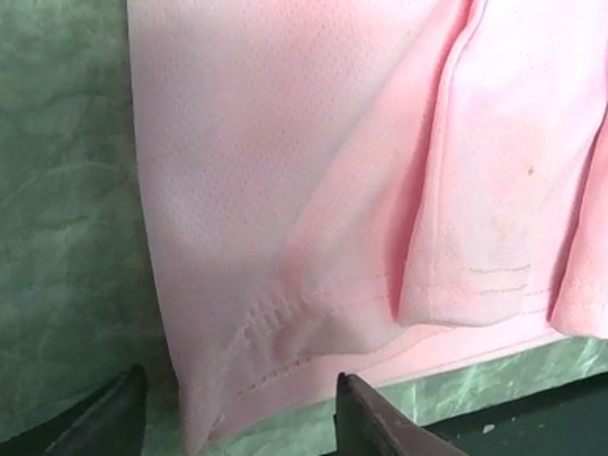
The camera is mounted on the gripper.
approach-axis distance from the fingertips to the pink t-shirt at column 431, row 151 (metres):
0.050
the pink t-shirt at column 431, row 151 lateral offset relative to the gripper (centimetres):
4.9 right
